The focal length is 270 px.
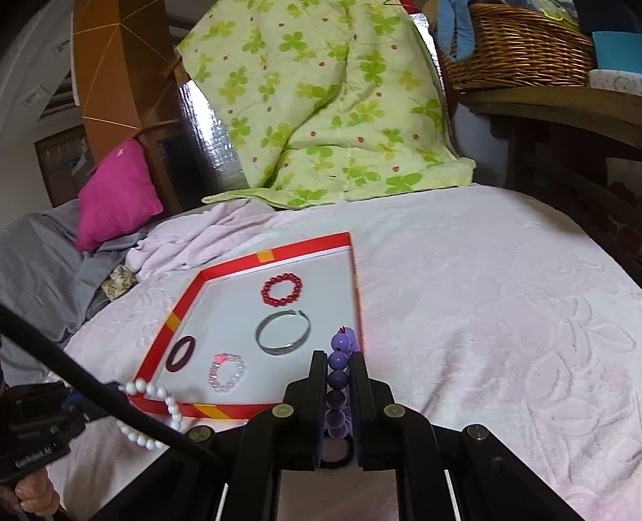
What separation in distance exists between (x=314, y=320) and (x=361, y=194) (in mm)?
436

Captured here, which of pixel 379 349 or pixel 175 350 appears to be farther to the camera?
pixel 175 350

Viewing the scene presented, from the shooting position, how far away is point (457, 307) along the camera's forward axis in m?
0.26

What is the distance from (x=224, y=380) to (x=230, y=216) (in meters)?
0.48

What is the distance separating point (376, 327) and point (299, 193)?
1.864 feet

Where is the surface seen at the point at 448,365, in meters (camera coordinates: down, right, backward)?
(0.089, 0.111, -0.204)

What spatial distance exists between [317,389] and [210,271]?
402mm

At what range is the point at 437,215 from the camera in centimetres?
46.4

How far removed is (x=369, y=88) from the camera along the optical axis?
0.76 metres

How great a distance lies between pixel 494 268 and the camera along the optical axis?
11.62 inches

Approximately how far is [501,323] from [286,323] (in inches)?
9.18

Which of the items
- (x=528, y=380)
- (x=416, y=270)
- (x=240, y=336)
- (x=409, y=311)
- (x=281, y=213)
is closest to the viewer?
(x=528, y=380)

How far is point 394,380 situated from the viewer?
0.682ft

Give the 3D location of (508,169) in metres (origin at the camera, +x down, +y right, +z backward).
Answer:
(-0.378, 0.722, -0.830)

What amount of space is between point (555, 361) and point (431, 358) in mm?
125

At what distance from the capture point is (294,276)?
0.36m

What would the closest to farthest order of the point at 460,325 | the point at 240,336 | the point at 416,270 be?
1. the point at 460,325
2. the point at 240,336
3. the point at 416,270

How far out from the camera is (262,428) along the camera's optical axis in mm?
67

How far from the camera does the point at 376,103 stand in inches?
30.41

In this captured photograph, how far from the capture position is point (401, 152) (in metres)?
0.73

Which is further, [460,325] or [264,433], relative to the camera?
[460,325]

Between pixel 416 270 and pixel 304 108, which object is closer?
pixel 416 270

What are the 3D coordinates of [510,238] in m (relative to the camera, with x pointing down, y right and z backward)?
(-0.042, 0.289, -0.341)
